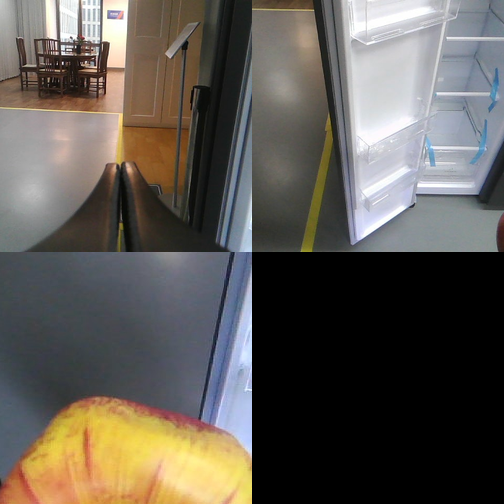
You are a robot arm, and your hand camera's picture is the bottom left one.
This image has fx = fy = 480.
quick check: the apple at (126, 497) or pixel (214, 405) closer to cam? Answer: the apple at (126, 497)
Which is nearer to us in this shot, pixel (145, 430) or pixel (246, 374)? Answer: pixel (145, 430)
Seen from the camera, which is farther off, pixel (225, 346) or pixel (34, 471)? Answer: pixel (225, 346)
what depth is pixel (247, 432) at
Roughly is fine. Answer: 814 mm
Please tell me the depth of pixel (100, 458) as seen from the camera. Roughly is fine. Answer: 97 mm
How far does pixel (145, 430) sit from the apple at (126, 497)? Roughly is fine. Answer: 16 mm
